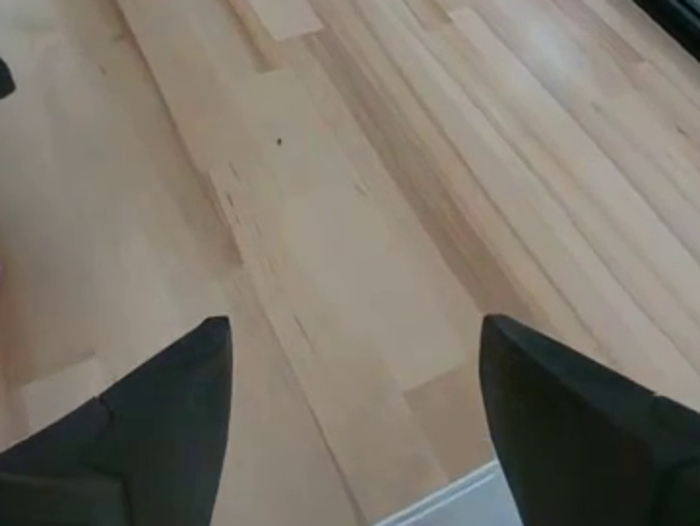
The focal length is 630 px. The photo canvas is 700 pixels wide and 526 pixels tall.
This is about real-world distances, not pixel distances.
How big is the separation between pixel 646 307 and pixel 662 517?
34.8cm

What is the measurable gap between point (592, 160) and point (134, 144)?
0.31 metres

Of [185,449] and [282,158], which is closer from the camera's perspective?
[185,449]

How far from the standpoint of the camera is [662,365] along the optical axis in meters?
0.36

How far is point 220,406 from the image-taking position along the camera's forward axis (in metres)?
0.09

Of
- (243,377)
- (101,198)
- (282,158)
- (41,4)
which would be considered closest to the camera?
(243,377)

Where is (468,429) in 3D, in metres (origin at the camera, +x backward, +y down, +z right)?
(-0.334, 0.086, 0.060)

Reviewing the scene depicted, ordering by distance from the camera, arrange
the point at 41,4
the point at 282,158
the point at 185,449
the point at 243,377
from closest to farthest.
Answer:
the point at 185,449 → the point at 243,377 → the point at 282,158 → the point at 41,4

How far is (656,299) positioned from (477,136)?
0.15 metres

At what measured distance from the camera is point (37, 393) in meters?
0.32

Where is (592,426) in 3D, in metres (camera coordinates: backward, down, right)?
(-0.076, 0.019, 0.028)

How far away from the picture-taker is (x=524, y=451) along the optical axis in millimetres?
93

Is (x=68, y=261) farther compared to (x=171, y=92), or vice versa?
(x=171, y=92)

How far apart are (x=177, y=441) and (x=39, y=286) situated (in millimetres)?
314

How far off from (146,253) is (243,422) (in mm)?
115

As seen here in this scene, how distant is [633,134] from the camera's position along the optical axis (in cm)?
45.2

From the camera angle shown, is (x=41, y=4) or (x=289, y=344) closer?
(x=289, y=344)

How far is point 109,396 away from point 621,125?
45.5 cm

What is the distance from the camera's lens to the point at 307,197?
394mm

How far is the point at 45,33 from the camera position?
0.44 m

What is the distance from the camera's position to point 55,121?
0.40 m

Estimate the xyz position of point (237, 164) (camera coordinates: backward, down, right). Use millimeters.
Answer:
(-400, -64, -73)

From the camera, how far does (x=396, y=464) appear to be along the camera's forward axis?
1.051ft
